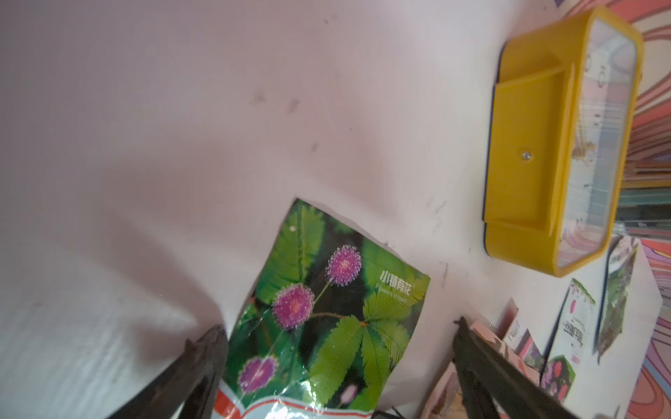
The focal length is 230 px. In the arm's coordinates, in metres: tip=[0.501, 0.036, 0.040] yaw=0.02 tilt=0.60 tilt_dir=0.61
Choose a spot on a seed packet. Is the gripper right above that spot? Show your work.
Seed packet: at (320, 336)
Spot straight below the gripper: (314, 310)
Gap right in the picture ≈ 0.003 m
Gap up in the picture ≈ -0.014 m
Picture right, in the arm's axes = (cos(yaw), sin(yaw)) = (cos(0.02), sin(0.02)) = (1.000, 0.020)
Picture up, in the arm's axes = (-sin(yaw), cos(yaw)) = (-0.020, 1.000)
Move = gap right · picture right + gap up · picture up = 0.003 · (1.000, 0.020) + (-0.014) · (-0.020, 1.000) = (0.003, -0.014) m
Goal = tip + move = (0.501, 0.036) + (0.003, -0.014) = (0.504, 0.022) m
Length of the move = √(0.003² + (-0.014)²) = 0.014 m
Lined up (within 0.02 m)? 0.014 < 0.02, so yes
